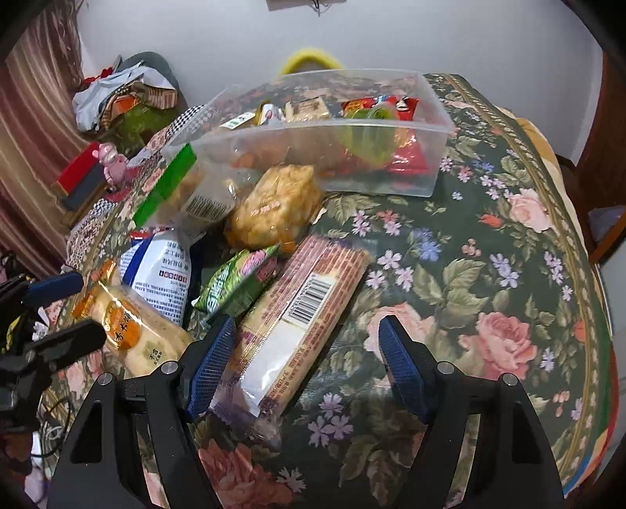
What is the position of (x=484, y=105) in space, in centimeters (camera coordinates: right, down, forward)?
(33.3, -28.8, 28.7)

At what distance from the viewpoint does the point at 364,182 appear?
0.619 ft

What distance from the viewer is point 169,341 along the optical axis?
107 mm

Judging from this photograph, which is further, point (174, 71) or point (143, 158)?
point (174, 71)

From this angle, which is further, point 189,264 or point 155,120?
point 155,120

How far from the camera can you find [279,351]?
108 millimetres

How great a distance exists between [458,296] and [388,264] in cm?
5.1

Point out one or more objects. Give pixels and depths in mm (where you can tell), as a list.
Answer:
- small green pea packet [238, 282]: 119 mm
- flowered tablecloth [489, 250]: 140 mm
- golden puffed-snack bag [274, 207]: 157 mm
- barcode [305, 309]: 119 mm
- clear plastic bin [438, 156]

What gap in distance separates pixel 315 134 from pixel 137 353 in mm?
182

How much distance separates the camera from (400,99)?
0.659 ft

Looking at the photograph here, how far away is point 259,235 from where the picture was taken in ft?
0.511

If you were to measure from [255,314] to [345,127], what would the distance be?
0.132 metres

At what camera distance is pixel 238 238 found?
6.48 inches

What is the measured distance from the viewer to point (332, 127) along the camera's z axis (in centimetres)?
14.8

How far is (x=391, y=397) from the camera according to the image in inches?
4.02

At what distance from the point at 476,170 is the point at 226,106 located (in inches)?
12.04

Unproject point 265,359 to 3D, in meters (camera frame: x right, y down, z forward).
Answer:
(-0.019, 0.047, 0.107)

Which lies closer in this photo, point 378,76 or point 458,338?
point 458,338
